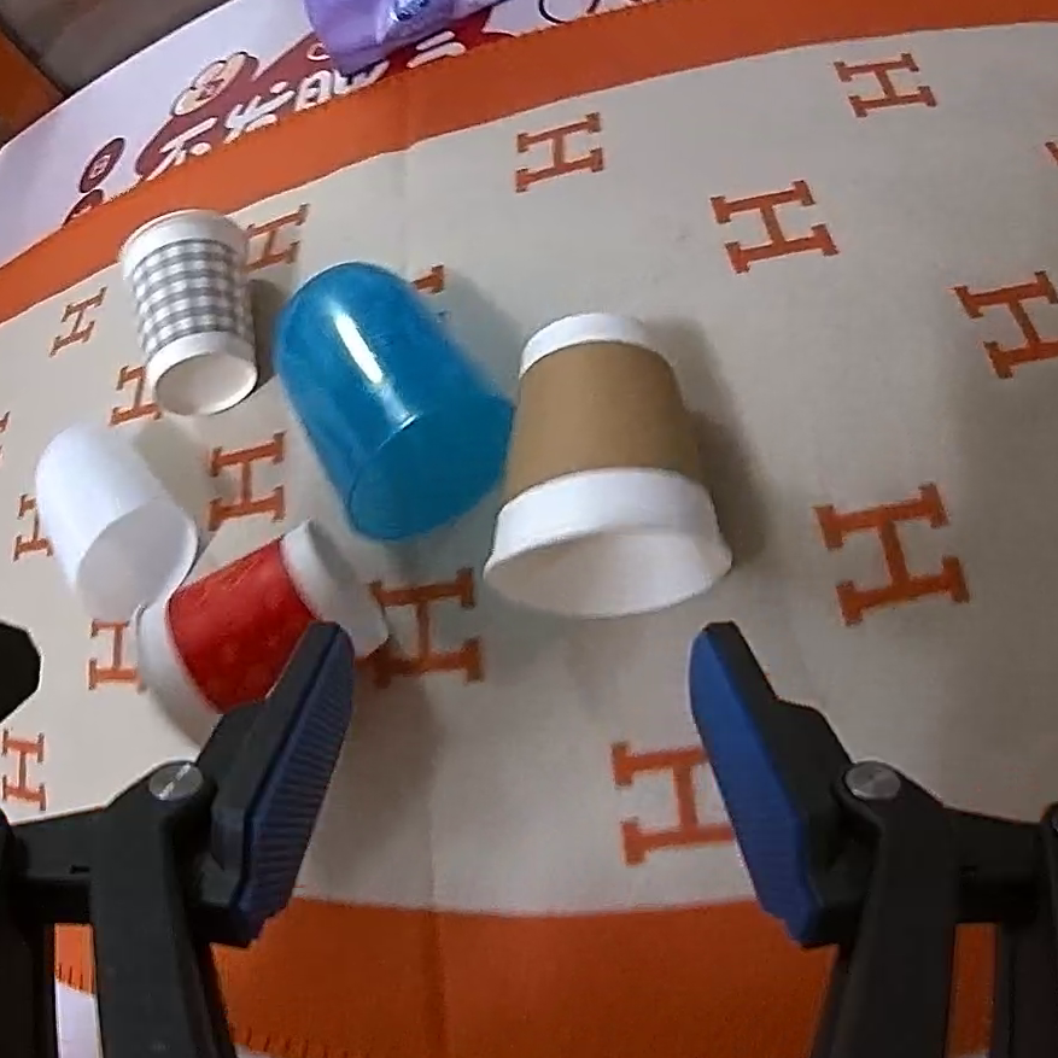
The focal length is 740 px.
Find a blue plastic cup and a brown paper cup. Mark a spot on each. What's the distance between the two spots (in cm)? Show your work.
Blue plastic cup: at (408, 427), depth ≈ 23.7 cm
Brown paper cup: at (609, 526), depth ≈ 19.9 cm
Difference in the image plane ≈ 6.7 cm
Depth difference = 23.7 - 19.9 = 3.8 cm
Straight-line distance = sqrt(difference in the image plane^2 + depth difference^2) = sqrt(6.7^2 + 3.8^2) = 7.7 cm
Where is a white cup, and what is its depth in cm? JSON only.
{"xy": [120, 537], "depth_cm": 28.3}
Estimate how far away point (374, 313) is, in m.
0.269
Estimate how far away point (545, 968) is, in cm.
20.6
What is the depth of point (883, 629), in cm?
21.9
